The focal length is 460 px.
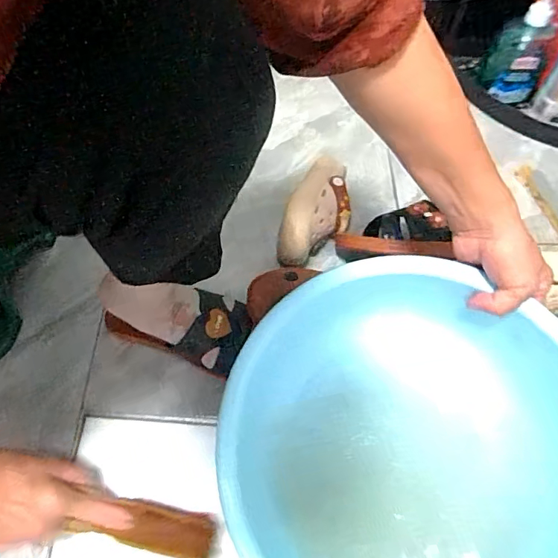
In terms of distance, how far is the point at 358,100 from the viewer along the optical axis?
37.2 centimetres

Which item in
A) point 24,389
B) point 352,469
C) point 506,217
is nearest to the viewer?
point 506,217

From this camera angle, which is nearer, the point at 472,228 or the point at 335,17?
the point at 335,17

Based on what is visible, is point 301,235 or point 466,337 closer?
point 466,337

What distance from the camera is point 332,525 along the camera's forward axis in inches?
17.93

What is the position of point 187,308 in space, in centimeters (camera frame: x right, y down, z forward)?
(-10.7, 3.2, 51.2)

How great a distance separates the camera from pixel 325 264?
66.2cm

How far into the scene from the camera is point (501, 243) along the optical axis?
40.9cm

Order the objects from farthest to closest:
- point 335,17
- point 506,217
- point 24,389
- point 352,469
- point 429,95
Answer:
1. point 24,389
2. point 352,469
3. point 506,217
4. point 429,95
5. point 335,17

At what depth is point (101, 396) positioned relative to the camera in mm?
543

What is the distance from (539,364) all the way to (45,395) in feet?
1.755

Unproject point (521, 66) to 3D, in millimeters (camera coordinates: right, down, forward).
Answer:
(361, -326, 734)

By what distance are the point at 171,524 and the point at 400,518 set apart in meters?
0.219

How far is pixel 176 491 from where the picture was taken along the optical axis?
50.0 cm

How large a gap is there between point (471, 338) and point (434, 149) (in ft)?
0.683

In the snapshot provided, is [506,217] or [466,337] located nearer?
[506,217]

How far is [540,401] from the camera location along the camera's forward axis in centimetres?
44.6

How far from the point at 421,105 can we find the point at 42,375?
0.518m

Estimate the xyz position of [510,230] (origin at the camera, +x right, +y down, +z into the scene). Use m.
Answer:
(0.184, -0.041, 0.399)

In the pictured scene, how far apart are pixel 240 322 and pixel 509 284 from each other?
0.271 meters

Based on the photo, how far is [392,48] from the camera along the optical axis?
0.318 m

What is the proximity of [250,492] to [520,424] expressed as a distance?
0.828ft

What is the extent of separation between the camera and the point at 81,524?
41.2 cm
